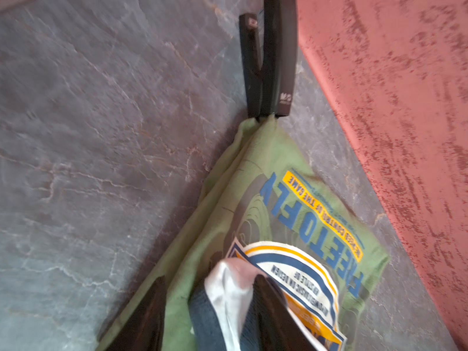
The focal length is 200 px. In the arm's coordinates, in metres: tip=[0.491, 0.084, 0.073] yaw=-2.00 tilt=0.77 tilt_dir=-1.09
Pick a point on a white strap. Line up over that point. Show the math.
White strap: pixel (230, 291)
Where the gripper would land: (182, 269)
Offset right in the picture ≈ 0.021 m
Offset up in the picture ≈ -0.010 m
Picture right, in the arm's axes = (cos(yaw), sin(yaw)) = (cos(-2.00), sin(-2.00)) = (-0.416, -0.909)
Picture up, in the arm's axes = (-sin(yaw), cos(yaw)) = (0.909, -0.416)
Move = offset right × picture right + offset up × picture up = 0.021 × (-0.416, -0.909) + (-0.010) × (0.909, -0.416) = (-0.018, -0.015) m
Target = tip + move = (0.491, 0.084) + (-0.018, -0.015) = (0.473, 0.069) m
Distance to move = √((-0.018)² + (-0.015)²) = 0.023 m
Already lined up (within 0.02 m)? 0.023 ≥ 0.02, so no
